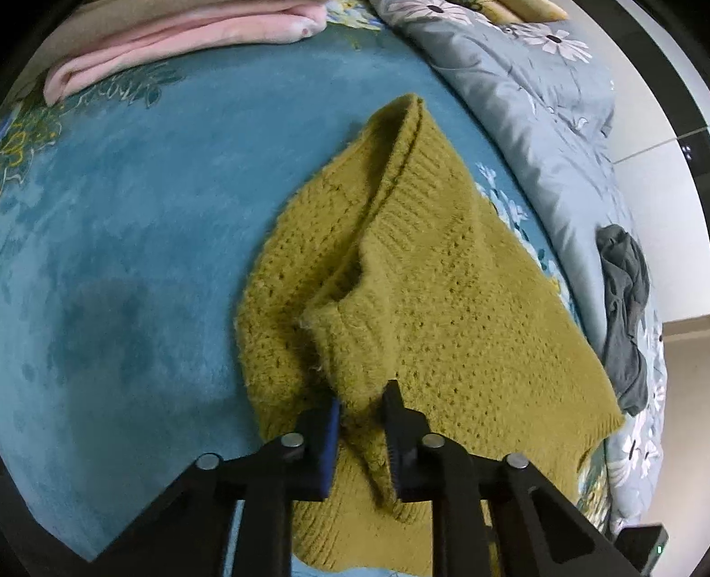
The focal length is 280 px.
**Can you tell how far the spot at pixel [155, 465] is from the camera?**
Approx. 0.093 m.

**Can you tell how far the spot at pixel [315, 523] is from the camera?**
Approx. 0.096 m.

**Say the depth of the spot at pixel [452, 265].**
Approx. 0.162 m.

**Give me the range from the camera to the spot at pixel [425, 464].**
Approx. 0.066 m.

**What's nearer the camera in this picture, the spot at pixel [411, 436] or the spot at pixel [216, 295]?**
The spot at pixel [411, 436].

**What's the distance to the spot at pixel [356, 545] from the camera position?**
Approx. 0.100 m.

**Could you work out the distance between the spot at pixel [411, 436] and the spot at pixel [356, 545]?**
Approx. 0.091 m.

